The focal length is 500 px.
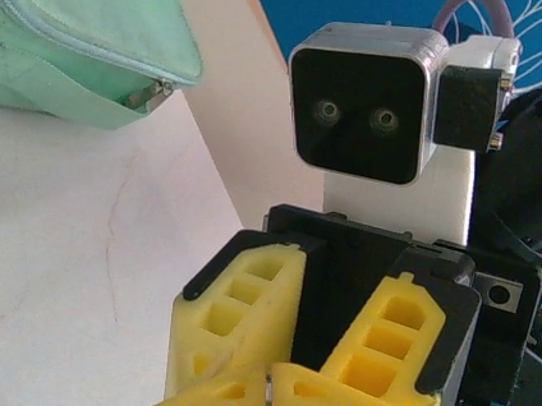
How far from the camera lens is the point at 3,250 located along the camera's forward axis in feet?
0.960

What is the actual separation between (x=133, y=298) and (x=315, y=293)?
0.852 feet

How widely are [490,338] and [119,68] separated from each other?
28.3 cm

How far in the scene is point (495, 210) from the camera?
0.208 m

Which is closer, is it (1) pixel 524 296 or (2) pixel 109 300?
(1) pixel 524 296

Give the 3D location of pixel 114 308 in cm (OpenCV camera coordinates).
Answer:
(-11.5, 7.8, 36.7)

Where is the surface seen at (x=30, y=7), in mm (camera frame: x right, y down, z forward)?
(-121, -99, 249)

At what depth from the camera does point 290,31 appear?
0.658 metres

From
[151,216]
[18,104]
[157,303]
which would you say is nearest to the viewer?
[18,104]

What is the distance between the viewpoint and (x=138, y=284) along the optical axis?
40.4 centimetres

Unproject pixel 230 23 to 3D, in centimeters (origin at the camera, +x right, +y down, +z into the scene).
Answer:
(-5.4, -23.9, 66.8)

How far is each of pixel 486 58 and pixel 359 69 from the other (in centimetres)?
3.5

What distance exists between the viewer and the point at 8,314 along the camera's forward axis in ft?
0.917

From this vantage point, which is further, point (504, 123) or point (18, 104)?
point (18, 104)

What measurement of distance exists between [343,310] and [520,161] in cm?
10.1

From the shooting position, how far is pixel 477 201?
0.213 metres

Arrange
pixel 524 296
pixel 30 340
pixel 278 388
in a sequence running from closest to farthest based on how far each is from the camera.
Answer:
pixel 278 388 → pixel 524 296 → pixel 30 340

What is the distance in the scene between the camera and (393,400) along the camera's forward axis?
0.324 feet

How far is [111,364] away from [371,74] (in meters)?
0.284

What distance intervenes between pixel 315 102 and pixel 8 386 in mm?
228

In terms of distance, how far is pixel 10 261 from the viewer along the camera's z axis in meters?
0.295

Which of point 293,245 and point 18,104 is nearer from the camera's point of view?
point 293,245

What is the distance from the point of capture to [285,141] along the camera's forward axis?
0.690m
